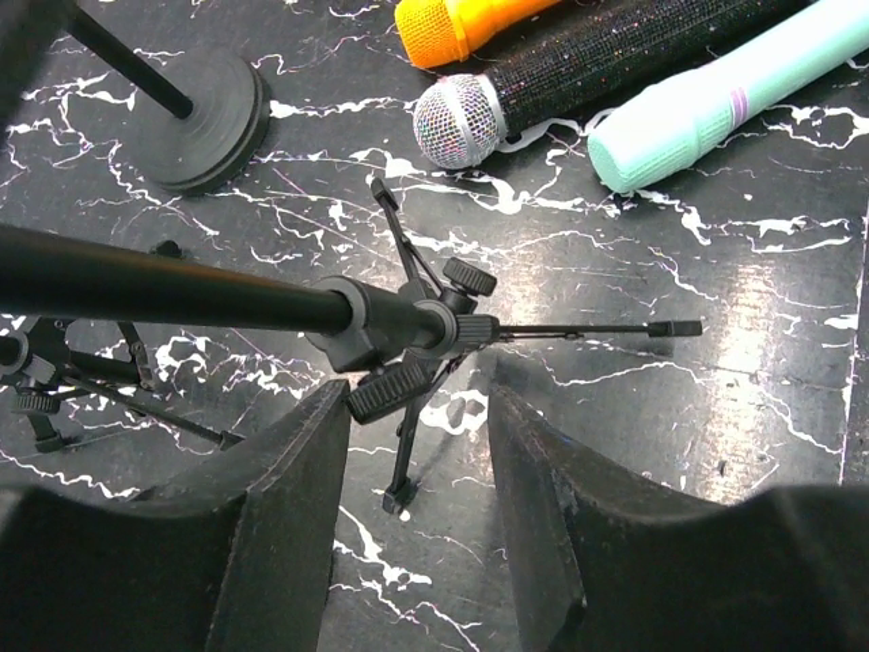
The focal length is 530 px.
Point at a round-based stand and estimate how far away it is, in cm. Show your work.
Pixel: (192, 155)
Edges: (148, 177), (251, 67)
Size in the image = √((251 - 148)² + (177 - 67)²) = 151 px
Real size ≈ 10.8 cm
Distance = focal length × real size / size in the image = 530 × 10.8 / 151 = 37.9 cm
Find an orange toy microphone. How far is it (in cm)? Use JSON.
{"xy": [441, 30], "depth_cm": 31.1}
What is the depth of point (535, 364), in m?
0.288
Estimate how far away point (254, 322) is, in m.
0.102
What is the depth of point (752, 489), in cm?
24.7
